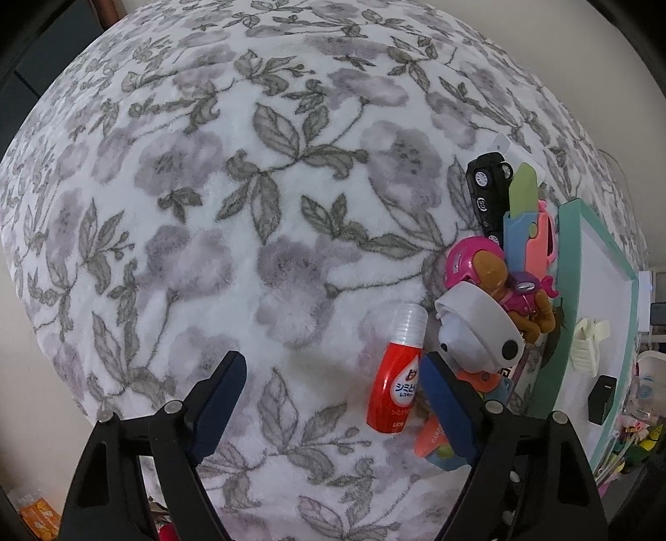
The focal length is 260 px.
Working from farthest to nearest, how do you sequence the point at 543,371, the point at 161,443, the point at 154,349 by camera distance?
the point at 543,371 > the point at 154,349 > the point at 161,443

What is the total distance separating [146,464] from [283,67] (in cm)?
33.6

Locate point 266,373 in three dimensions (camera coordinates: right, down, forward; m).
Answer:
(-0.038, 0.059, 0.137)

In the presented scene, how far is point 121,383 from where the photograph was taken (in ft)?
0.400

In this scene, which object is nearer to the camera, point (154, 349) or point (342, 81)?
point (154, 349)

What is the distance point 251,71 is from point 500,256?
0.776 ft

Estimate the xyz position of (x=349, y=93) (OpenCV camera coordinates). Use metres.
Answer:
(0.013, -0.143, 0.172)

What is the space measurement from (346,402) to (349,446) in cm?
3.3

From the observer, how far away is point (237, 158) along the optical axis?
0.503 ft

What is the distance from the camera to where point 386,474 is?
0.440ft

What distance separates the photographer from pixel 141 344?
0.129 metres

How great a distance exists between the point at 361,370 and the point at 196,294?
0.108 meters

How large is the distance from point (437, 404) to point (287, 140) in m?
0.176

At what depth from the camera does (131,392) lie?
0.401 ft

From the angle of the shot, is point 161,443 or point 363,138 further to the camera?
point 363,138

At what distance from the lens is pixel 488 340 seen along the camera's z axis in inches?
3.97

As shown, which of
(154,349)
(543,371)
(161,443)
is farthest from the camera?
(543,371)

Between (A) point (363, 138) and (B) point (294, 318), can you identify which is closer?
(B) point (294, 318)

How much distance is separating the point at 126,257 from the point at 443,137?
0.253 meters

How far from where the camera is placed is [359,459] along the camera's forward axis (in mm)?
134

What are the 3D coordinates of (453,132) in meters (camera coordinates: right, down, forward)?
(0.101, -0.117, 0.178)

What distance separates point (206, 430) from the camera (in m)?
0.059

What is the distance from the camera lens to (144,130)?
14.9cm
